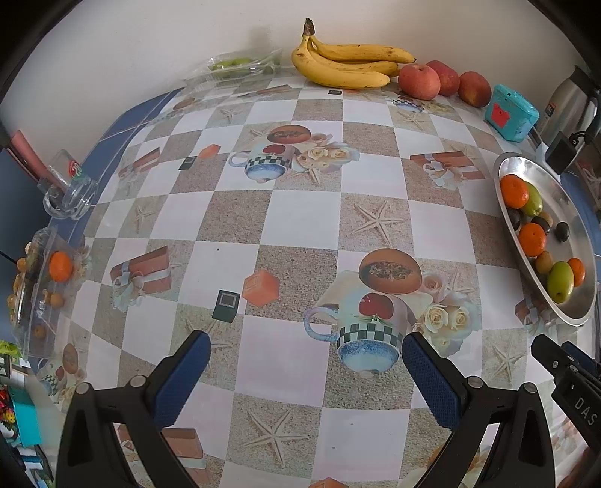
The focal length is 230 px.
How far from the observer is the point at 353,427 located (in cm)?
13.1

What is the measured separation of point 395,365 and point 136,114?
71.7cm

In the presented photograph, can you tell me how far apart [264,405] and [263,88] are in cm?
45.0

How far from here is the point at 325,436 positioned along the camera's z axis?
0.130 meters

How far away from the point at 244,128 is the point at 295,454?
358mm

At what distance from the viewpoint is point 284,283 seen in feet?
0.582

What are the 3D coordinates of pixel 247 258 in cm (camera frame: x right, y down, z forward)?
(-4.8, -0.5, 19.0)

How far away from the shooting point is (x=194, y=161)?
248 mm

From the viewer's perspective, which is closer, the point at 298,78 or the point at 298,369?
the point at 298,369

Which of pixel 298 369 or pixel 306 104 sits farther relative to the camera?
pixel 306 104

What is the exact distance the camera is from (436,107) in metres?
0.265

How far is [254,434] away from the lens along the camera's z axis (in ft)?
0.438

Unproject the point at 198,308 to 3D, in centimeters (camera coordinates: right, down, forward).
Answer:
(-8.8, 3.7, 17.5)

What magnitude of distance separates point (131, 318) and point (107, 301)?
0.170 feet

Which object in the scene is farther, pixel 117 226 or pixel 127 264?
pixel 117 226

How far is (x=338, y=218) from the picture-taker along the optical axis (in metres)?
0.197

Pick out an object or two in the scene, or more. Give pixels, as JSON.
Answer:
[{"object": "clear plastic box", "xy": [32, 296]}, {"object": "teal box", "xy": [511, 112]}, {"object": "steel kettle", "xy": [571, 105]}, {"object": "glass mug", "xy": [69, 187]}]

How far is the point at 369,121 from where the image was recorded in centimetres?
24.8
